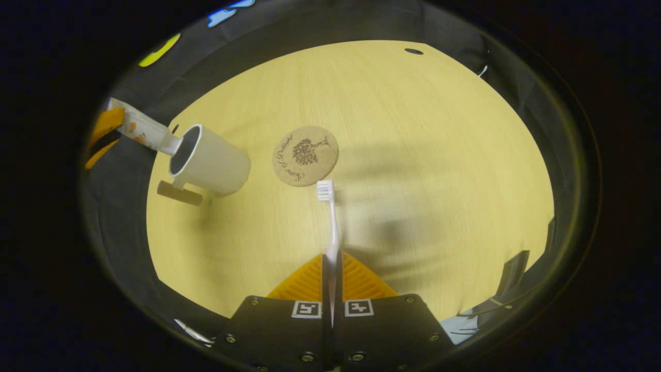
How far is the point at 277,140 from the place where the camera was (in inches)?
8.92

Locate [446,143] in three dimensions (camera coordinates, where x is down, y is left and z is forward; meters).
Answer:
(-0.070, -0.153, 0.173)

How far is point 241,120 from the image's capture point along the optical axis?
26.5 cm

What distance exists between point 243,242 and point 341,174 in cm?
16.5

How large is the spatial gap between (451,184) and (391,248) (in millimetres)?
111

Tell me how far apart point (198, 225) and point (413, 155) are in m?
0.362

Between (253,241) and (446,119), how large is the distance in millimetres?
336

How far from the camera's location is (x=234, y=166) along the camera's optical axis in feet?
0.622

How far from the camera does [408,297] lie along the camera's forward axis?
0.212 ft

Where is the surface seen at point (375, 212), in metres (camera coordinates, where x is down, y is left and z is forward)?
(0.027, -0.046, 0.171)

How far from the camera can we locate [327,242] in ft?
0.563

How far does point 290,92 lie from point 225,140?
0.576ft

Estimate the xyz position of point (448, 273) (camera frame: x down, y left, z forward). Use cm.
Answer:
(10.8, -13.4, 13.1)

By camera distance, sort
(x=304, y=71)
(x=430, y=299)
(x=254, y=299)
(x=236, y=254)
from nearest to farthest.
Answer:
(x=254, y=299) < (x=430, y=299) < (x=236, y=254) < (x=304, y=71)

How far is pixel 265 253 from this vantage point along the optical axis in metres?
0.181

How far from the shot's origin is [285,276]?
6.63 inches

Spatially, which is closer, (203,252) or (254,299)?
(254,299)

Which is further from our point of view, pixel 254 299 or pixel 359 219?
pixel 359 219

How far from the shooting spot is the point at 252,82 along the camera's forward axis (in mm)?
317

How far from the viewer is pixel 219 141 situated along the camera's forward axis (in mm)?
158

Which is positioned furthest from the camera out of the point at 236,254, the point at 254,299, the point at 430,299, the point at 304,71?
the point at 304,71

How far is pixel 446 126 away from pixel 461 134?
27 millimetres
